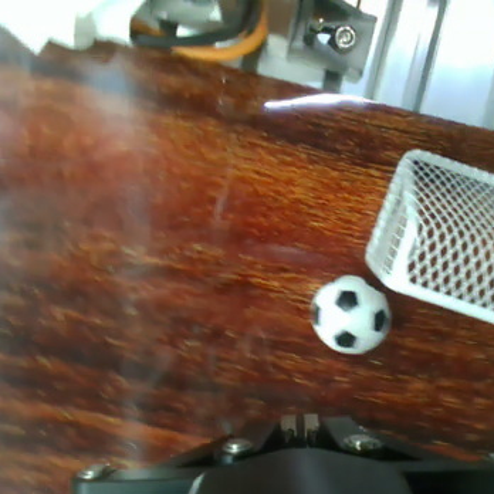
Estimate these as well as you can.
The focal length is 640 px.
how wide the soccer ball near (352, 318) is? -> 3.5 cm.
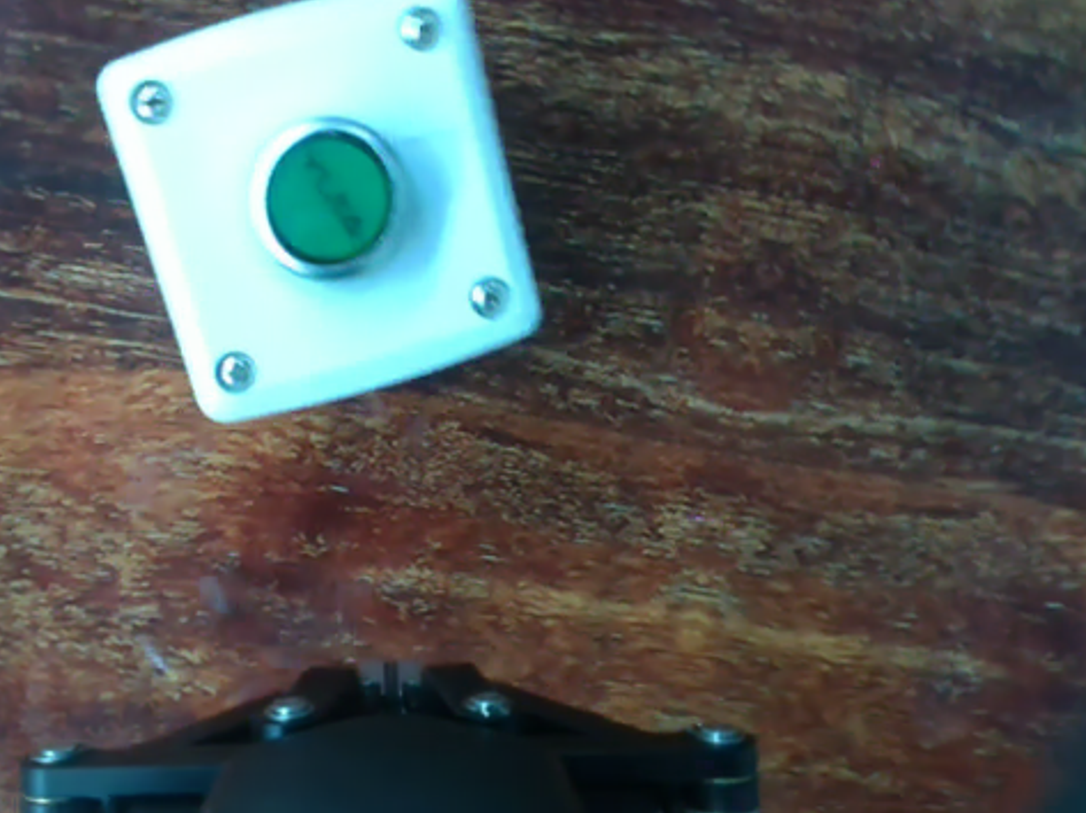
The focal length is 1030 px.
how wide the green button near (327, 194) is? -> 2.3 cm.
